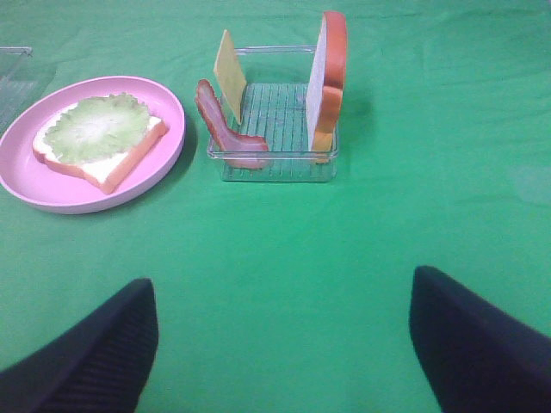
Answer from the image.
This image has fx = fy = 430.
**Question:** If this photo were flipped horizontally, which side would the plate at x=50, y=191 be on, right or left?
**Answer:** right

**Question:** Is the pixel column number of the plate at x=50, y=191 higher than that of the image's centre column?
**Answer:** no

